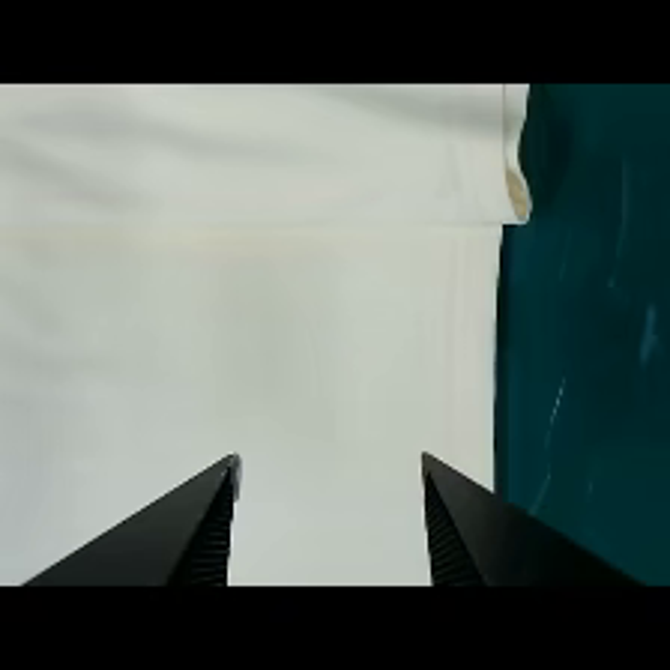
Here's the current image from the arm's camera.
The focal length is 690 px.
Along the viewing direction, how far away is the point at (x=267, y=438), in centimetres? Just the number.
33.2
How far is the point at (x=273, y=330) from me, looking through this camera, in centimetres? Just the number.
31.6
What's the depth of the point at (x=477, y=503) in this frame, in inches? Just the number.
5.5
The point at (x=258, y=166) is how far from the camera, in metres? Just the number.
0.302
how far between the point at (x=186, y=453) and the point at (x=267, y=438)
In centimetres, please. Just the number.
4.6
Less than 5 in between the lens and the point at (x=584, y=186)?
No.
